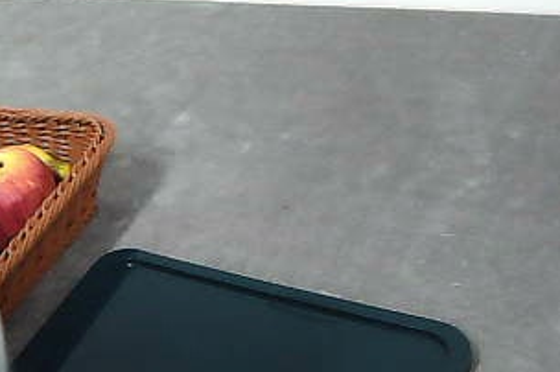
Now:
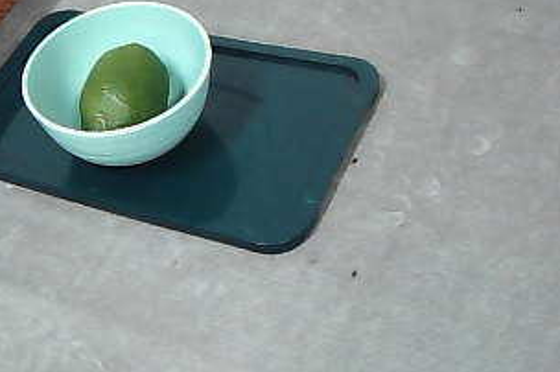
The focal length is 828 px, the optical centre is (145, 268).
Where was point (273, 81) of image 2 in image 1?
[349, 344]
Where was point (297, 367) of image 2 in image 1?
out of view
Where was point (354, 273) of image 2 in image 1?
out of view
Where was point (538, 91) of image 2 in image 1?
out of view
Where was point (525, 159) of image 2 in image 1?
out of view
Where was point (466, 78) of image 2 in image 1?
out of view
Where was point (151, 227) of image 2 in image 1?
out of view
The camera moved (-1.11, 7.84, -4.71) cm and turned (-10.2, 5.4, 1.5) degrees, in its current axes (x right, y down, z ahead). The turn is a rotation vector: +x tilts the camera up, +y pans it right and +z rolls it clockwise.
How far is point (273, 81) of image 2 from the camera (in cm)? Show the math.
In image 1: (349, 344)
Lens distortion: small
Without the rotation = (349, 344) rotated by (10.2, -5.4, -1.5) degrees = (268, 192)
Shift in y = 192 - 81 = 111 px
Pixels from centre = 192 - 268 = -76 px
Depth = (focal length * move down - pixels from centre * move ahead) / shift = (828 * 7.84 - (-76) * (-4.71)) / 111 = (6491.52 - 357.96) / 111 = 6133.56 / 111 = 55.3 cm
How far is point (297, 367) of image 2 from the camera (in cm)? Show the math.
In image 1: out of view, so can't triangulate
Depth ~ 43.5 cm
